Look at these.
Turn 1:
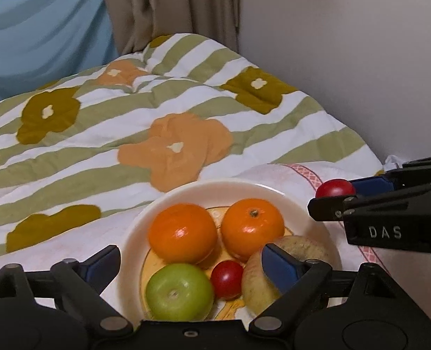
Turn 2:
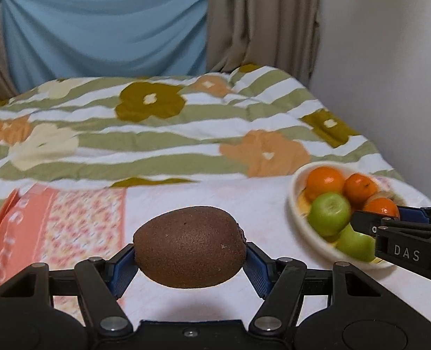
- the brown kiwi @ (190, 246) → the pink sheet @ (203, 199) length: 23 cm
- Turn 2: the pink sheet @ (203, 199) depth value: 36 cm
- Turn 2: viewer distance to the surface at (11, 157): 65 cm
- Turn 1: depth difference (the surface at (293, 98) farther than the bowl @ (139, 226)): 47 cm
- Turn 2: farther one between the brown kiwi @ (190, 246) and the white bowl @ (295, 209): The white bowl
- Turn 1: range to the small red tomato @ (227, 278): 20 cm
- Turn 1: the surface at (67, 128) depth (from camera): 66 cm
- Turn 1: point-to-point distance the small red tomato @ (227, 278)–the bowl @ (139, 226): 9 cm
